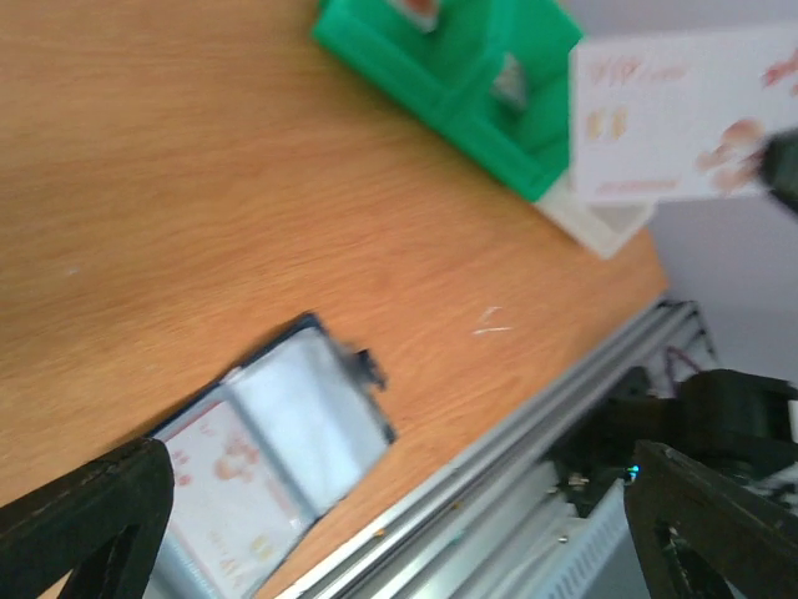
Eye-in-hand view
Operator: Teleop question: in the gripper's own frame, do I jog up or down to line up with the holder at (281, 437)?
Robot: To aim directly at the holder at (281, 437), the end effector must shift, in its own frame, down.
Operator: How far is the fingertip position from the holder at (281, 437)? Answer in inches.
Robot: The separation between the fingertips and the holder measures 8 in.
